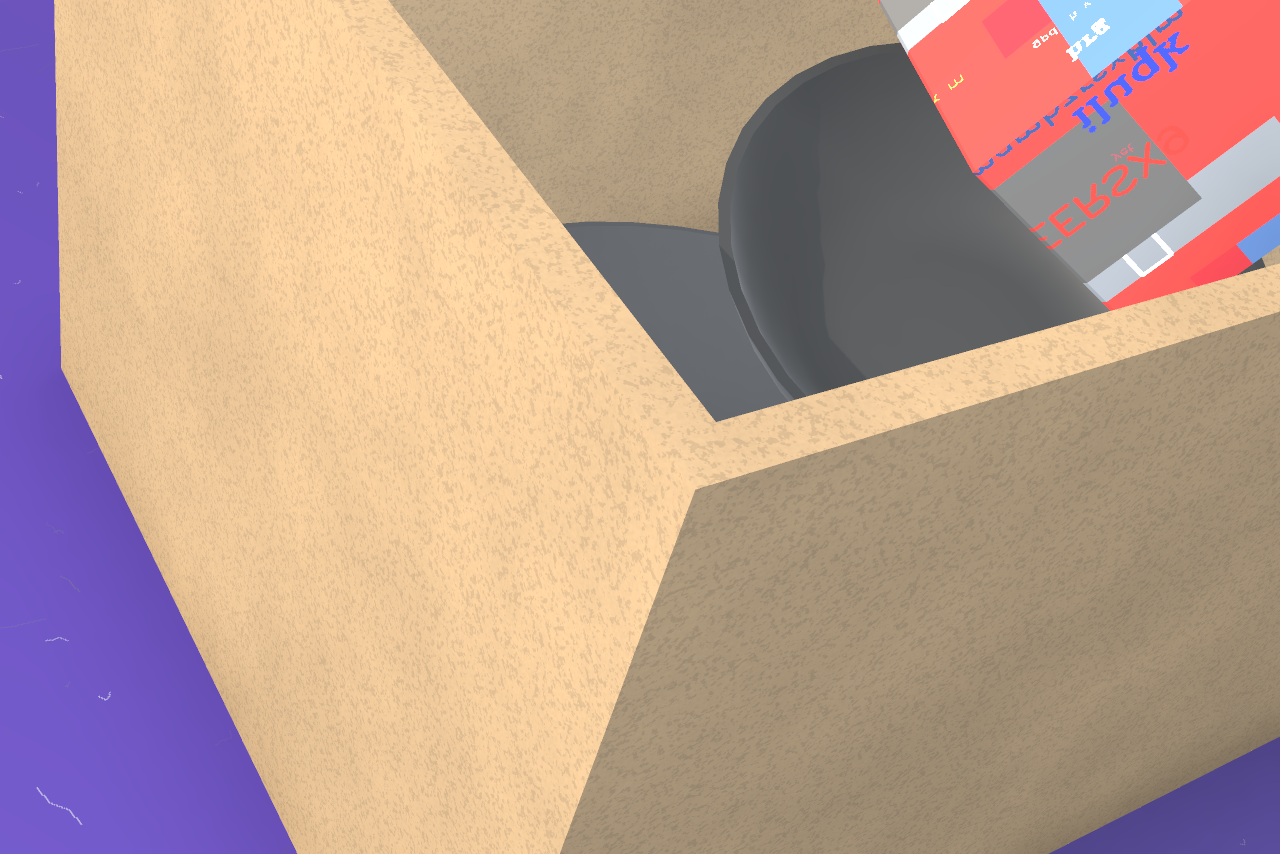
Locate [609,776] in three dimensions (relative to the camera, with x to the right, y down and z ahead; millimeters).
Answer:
(-5, 55, 263)

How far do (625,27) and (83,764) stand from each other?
0.264 m

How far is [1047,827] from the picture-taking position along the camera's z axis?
0.436 meters

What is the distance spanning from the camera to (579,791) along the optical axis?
0.863 ft

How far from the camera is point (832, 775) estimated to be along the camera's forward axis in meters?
0.319

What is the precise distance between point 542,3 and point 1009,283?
0.158 meters

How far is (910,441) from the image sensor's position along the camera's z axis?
0.235 metres

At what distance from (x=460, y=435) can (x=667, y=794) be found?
0.231 ft

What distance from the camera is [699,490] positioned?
21.4 cm

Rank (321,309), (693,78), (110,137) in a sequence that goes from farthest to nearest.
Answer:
1. (693,78)
2. (110,137)
3. (321,309)

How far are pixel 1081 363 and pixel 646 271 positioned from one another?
27.2 cm

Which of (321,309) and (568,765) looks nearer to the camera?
(568,765)

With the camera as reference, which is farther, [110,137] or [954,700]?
[110,137]

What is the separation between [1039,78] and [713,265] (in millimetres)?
206

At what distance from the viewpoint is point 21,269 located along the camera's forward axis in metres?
0.526

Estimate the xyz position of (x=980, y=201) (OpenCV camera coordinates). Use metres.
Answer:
(0.093, -0.062, 0.456)

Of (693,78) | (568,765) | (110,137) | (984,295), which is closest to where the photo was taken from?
(568,765)

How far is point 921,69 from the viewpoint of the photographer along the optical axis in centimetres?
34.5

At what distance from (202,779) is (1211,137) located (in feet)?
0.915

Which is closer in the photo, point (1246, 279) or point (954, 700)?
point (1246, 279)

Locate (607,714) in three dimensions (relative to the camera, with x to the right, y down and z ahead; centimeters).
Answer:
(-0.5, 4.3, 24.9)

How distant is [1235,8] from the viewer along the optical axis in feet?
0.998

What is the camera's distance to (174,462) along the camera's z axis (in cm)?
41.8
